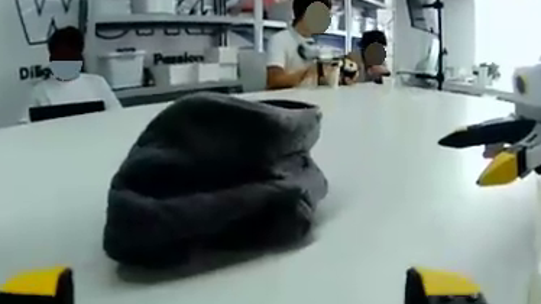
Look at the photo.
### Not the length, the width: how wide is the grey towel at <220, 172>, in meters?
Around 0.150 m

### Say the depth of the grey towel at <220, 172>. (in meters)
Around 0.280 m

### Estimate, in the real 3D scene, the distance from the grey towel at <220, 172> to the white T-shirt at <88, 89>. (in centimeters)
Around 173.2 cm

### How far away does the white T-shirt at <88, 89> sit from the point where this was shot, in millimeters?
Around 1669 mm

